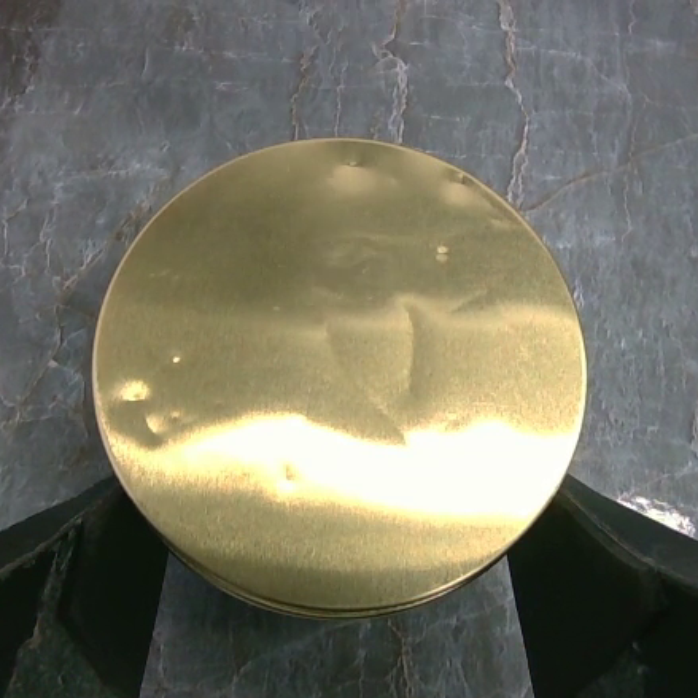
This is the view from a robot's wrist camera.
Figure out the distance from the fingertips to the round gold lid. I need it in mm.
54
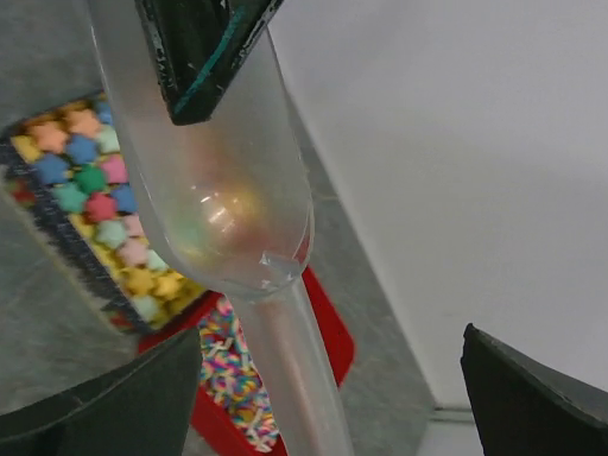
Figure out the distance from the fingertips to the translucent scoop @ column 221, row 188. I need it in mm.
70
